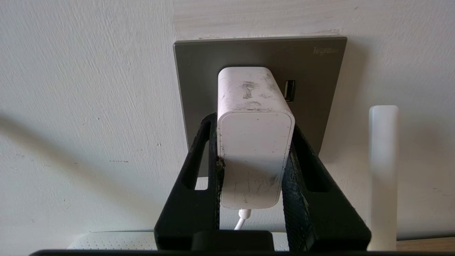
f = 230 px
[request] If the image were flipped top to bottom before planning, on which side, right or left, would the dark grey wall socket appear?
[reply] right
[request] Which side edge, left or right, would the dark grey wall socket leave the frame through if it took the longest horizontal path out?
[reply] left
